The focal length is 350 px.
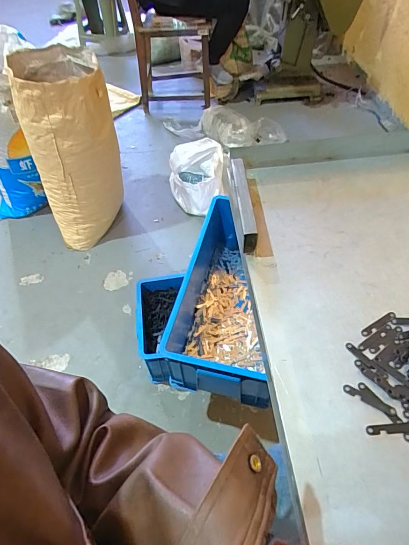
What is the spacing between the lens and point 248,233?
465mm

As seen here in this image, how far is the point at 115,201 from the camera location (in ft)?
5.003

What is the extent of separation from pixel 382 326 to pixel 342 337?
0.168ft

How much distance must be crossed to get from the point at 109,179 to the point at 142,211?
36.9 cm

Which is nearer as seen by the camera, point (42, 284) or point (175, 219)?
point (42, 284)

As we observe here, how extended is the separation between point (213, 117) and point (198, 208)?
30.40 inches

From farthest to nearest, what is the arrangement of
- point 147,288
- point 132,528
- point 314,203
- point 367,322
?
point 147,288
point 314,203
point 367,322
point 132,528

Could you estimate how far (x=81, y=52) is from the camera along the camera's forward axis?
1.341 m

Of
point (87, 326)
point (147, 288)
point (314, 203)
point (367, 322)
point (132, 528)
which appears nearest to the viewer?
point (132, 528)

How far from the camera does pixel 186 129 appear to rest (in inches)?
93.84

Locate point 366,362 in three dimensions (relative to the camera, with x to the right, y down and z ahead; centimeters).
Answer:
(17.8, 10.0, 38.9)

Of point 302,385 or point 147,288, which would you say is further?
point 147,288

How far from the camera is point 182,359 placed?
823 millimetres

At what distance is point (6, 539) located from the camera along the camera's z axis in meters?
0.189

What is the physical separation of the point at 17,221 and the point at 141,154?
0.830m

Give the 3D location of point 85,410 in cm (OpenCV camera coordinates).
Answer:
(-10.4, 12.0, 30.8)

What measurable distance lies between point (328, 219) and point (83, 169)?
43.19 inches

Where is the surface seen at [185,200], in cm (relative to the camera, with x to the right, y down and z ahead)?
(-9.8, -36.3, 178.6)

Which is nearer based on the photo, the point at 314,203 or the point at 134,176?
the point at 314,203

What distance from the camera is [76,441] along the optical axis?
28.6 centimetres

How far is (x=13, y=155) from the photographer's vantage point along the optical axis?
4.913ft

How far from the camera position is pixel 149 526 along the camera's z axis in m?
0.247

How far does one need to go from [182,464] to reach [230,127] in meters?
2.162
